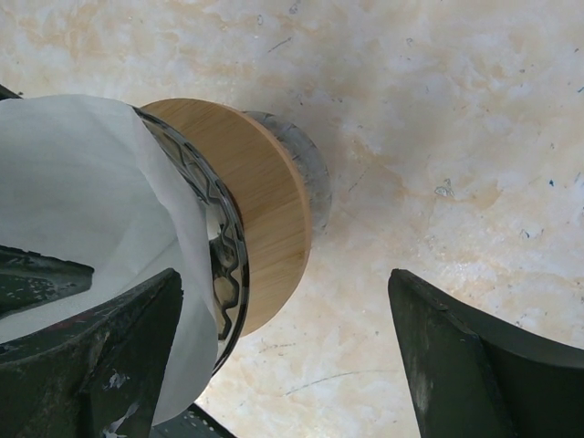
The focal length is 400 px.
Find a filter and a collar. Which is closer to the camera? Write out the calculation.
Filter: at (48, 182), depth ≈ 13.1 cm
Collar: at (271, 195), depth ≈ 17.3 cm
Comparison: 13.1 < 17.3
Closer: filter
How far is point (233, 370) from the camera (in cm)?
32.5
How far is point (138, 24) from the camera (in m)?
0.291
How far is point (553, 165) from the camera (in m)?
0.237
